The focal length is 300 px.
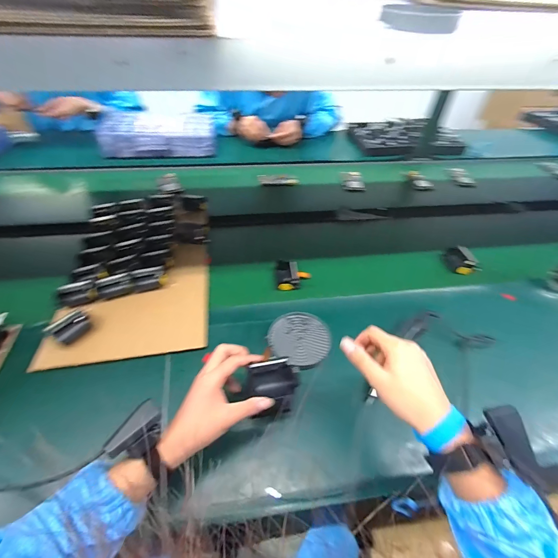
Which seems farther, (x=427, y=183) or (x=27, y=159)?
(x=27, y=159)

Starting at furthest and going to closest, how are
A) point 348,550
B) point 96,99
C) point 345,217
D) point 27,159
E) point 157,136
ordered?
point 27,159 → point 96,99 → point 157,136 → point 345,217 → point 348,550

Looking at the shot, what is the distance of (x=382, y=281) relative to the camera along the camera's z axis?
2.671 feet

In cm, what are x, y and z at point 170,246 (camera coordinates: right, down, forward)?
(-27.1, -8.2, 74.1)

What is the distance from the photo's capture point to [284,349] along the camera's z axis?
0.56m

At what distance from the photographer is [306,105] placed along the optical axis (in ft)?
4.36

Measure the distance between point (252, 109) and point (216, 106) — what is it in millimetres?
150

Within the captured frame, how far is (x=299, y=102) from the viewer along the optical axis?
4.309 ft

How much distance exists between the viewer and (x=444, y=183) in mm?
1083

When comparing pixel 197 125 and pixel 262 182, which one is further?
pixel 197 125

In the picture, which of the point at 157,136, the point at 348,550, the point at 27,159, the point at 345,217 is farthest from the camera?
the point at 27,159

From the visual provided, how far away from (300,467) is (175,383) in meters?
0.26

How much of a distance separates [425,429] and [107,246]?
0.75 m

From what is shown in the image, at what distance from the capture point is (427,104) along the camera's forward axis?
1179mm

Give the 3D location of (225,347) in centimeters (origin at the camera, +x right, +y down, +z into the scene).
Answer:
(-7.9, 10.2, 44.0)

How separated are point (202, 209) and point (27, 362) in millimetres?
539

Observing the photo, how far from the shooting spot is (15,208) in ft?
4.62

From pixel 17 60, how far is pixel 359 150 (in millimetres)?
1222

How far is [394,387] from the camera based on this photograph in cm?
35.8

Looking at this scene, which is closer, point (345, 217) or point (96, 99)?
point (345, 217)

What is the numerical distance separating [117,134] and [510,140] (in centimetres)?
160.6

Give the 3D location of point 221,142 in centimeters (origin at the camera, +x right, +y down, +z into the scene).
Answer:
(-22.4, -53.4, 116.0)

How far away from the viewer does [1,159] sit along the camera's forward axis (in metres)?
1.27
